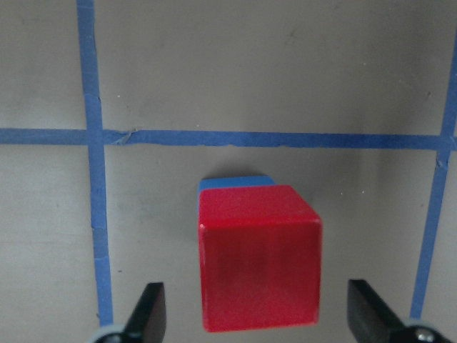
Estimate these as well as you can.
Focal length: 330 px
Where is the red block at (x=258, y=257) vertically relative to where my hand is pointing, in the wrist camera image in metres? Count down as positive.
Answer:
-0.025
